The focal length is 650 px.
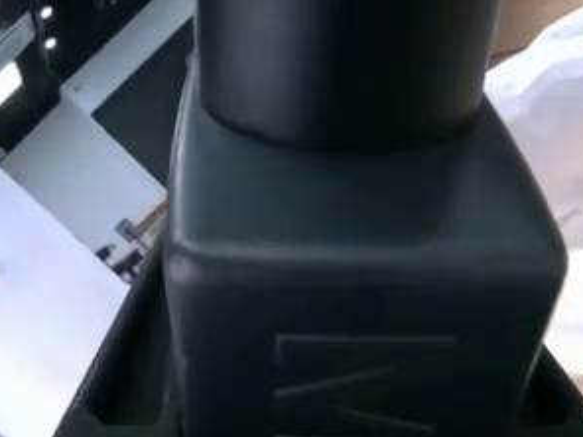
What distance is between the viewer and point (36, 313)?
3.802m

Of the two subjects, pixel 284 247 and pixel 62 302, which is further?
pixel 62 302

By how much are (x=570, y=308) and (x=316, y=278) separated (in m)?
0.432

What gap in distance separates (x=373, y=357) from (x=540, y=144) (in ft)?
1.917

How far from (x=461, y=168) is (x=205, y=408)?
36 millimetres

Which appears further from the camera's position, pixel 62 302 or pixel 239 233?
pixel 62 302

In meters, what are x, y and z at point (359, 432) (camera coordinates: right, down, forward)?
(0.007, 0.023, 0.067)

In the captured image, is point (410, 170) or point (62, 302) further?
point (62, 302)

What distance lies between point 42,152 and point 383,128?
586.6 cm

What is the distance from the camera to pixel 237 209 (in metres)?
0.060

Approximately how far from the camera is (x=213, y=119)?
0.232 feet

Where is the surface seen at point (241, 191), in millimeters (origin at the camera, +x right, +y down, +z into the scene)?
(-5, -2, 62)

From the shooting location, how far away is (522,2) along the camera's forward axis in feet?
2.842

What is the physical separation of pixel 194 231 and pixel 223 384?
0.054 feet

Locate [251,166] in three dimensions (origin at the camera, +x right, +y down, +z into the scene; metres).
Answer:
(-0.004, -0.005, 0.065)

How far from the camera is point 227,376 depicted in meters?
0.063

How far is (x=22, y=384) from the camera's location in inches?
147.29

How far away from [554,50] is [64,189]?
5.382 m

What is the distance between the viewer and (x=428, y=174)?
0.065 metres

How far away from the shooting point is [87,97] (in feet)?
17.996

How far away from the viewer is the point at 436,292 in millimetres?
58
